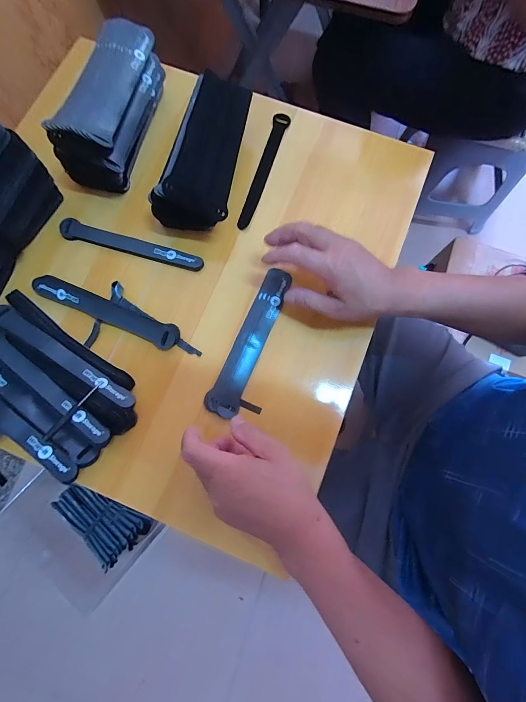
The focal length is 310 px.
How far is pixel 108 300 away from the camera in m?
0.40

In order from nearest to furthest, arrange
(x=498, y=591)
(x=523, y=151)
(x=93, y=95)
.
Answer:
(x=498, y=591) → (x=93, y=95) → (x=523, y=151)

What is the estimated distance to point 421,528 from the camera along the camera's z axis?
35.3 cm

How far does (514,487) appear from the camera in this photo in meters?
0.24

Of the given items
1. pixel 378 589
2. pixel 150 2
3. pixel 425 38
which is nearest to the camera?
pixel 378 589

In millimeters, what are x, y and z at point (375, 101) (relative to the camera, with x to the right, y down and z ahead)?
(246, -546, 672)

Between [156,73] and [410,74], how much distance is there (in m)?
0.49

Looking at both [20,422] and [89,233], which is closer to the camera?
[20,422]

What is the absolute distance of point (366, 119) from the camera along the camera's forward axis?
72.6 centimetres

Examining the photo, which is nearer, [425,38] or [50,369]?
[50,369]

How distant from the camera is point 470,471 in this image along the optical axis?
0.30 metres

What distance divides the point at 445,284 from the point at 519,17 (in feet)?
1.68

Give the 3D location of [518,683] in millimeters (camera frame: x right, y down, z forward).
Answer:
(155, 201, 186)

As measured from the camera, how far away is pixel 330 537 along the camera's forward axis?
0.861ft

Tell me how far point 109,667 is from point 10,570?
0.32 m

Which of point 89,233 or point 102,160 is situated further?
point 89,233

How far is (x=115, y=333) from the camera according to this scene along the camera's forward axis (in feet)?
1.30

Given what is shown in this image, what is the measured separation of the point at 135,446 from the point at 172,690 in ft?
2.52

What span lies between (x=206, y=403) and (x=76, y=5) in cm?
73.8

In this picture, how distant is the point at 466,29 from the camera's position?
55.0cm

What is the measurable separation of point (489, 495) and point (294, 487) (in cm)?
16.5

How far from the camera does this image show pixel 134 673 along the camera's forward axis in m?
0.72

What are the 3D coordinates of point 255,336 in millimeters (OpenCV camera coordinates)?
(-9, -19, 397)
